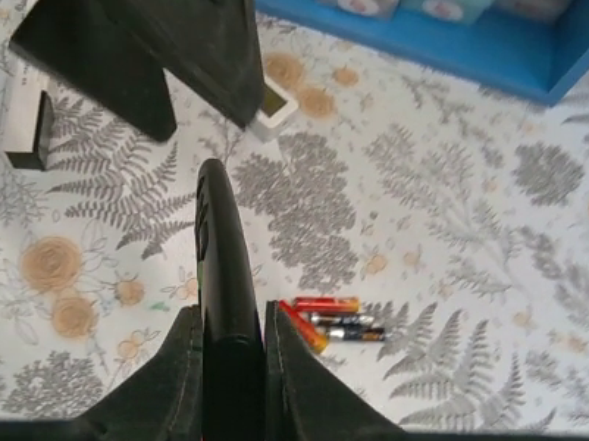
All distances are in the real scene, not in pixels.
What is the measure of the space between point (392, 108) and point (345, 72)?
0.049m

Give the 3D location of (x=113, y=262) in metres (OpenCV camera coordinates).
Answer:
(-0.123, 0.028, 0.384)

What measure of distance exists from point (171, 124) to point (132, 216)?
0.513ft

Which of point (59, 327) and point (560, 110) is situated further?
point (560, 110)

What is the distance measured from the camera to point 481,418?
0.383m

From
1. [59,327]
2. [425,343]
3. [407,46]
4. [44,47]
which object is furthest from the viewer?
[407,46]

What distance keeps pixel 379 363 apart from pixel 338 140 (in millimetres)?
175

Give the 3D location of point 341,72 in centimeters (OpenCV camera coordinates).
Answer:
(3.8, -12.2, 49.0)

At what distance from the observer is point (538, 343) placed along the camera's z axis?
414 millimetres

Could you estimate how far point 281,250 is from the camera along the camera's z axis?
1.345 feet

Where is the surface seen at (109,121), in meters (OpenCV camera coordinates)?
(-0.141, -0.075, 0.432)

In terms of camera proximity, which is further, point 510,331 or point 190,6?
point 510,331

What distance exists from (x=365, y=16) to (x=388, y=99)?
0.078m

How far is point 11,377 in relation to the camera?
34.0cm

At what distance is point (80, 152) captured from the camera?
41.6cm

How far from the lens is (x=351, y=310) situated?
39.2cm

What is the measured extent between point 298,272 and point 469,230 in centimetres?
13.7

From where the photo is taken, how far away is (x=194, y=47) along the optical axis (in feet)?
0.544

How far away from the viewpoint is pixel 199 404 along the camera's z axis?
0.291 feet

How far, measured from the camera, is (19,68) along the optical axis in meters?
0.405

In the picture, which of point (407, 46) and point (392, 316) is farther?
point (407, 46)

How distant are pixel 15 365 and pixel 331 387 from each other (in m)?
0.316

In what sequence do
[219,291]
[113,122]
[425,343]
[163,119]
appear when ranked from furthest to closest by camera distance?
[113,122] > [425,343] > [163,119] > [219,291]
